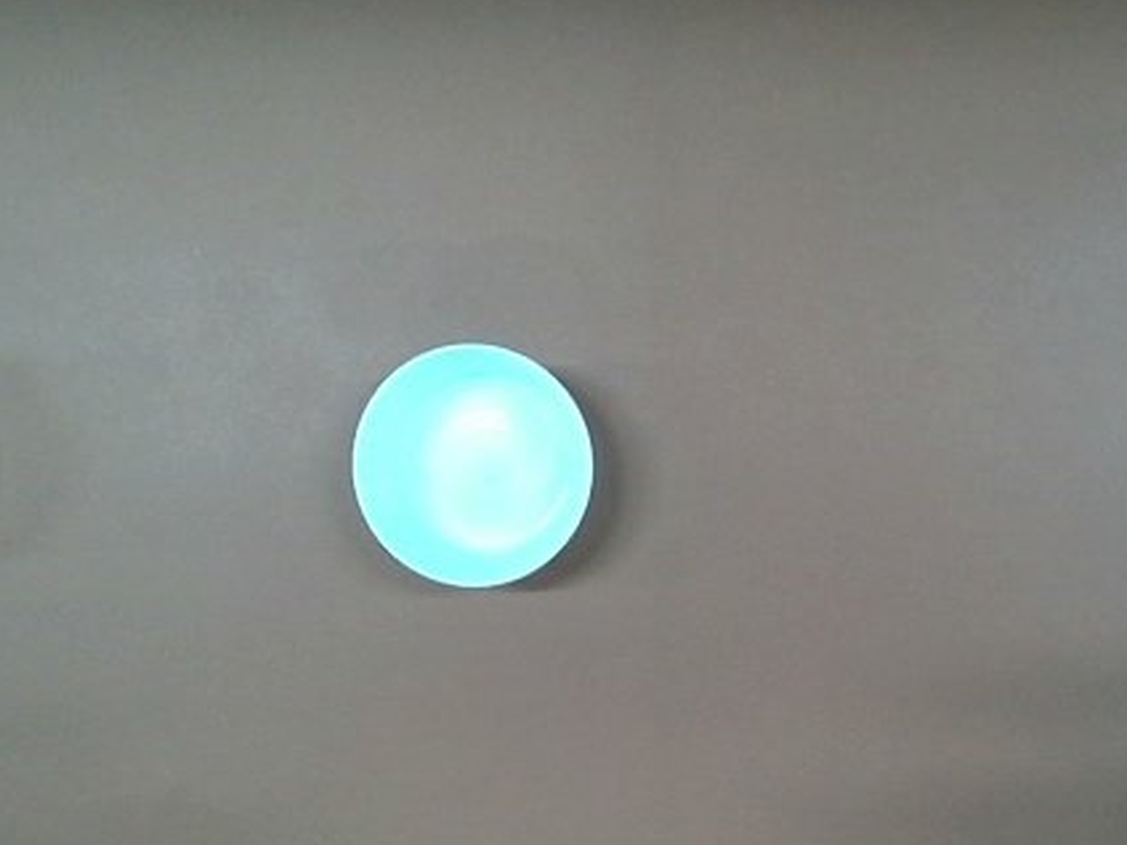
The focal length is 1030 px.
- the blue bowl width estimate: 12 centimetres.
